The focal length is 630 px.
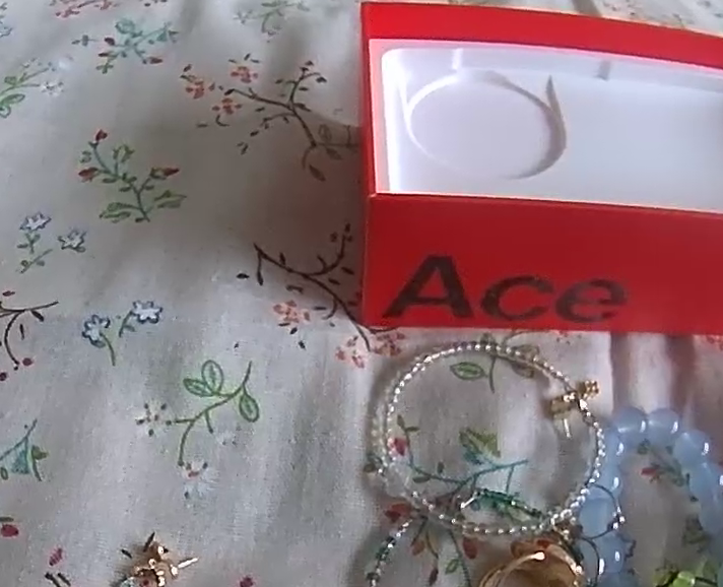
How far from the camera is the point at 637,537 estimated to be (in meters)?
0.190

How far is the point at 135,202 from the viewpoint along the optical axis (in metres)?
0.243

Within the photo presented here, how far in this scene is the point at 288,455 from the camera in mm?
196

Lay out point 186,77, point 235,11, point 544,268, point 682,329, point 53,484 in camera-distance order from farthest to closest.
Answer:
point 235,11
point 186,77
point 682,329
point 544,268
point 53,484

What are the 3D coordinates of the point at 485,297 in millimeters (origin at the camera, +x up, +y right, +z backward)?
(-1, 36, -215)

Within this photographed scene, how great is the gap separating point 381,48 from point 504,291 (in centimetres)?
9.3

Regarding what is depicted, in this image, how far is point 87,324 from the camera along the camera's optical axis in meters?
0.209

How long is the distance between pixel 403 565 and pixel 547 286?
8.9 centimetres

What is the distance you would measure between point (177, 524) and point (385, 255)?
90mm

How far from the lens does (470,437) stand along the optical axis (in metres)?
0.203

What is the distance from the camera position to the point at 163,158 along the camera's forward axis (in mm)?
257

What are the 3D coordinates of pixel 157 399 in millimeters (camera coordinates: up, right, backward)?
(-29, -56, -199)

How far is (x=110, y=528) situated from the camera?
0.175 metres

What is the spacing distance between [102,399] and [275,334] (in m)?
0.054

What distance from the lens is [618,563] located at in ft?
0.605

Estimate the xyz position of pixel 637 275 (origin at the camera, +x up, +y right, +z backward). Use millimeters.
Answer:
(7, 80, -206)

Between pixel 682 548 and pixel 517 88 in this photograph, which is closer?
pixel 682 548

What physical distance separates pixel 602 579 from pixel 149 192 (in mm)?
188

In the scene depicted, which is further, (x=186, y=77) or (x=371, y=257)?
(x=186, y=77)

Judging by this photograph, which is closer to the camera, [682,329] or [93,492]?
[93,492]

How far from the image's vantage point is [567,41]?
0.245 m

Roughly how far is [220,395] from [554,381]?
0.324 ft

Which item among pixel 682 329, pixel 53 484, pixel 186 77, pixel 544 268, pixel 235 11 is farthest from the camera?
pixel 235 11
